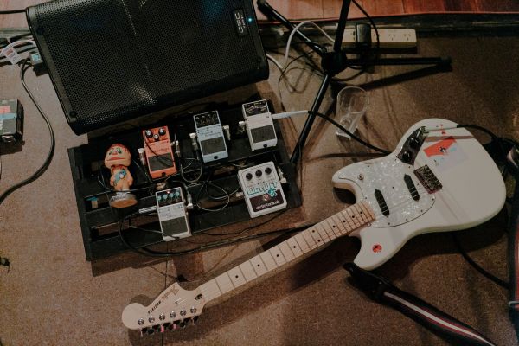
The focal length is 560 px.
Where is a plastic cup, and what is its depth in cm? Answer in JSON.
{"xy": [351, 108], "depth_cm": 151.8}
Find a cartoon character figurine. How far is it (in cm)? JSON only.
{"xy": [120, 176], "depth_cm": 135.1}
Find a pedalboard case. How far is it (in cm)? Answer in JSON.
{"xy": [146, 195], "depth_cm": 141.4}
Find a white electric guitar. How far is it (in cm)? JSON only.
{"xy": [376, 217], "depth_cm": 134.7}
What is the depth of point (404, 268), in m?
1.41
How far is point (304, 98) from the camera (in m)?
1.58
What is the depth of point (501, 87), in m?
1.59
